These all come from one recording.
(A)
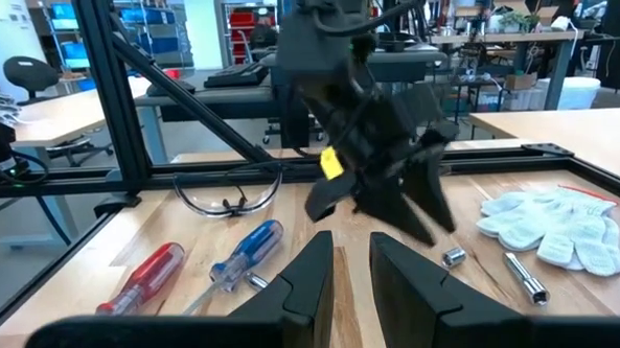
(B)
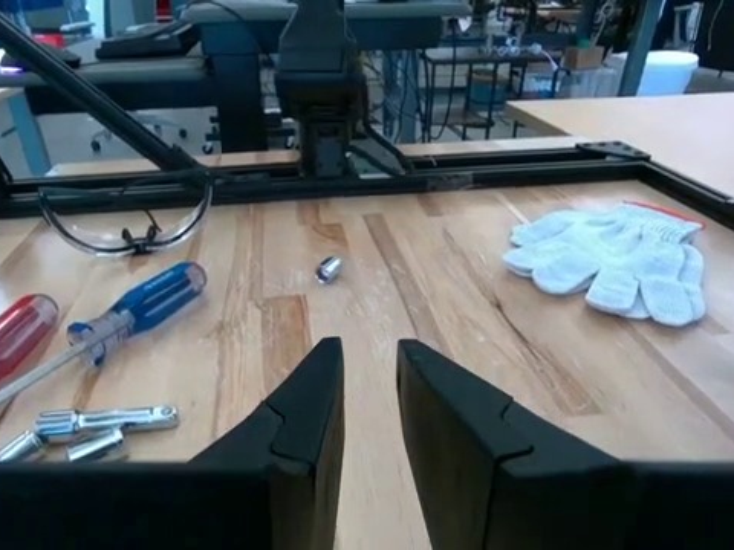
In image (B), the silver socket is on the left.
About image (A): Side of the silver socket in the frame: right.
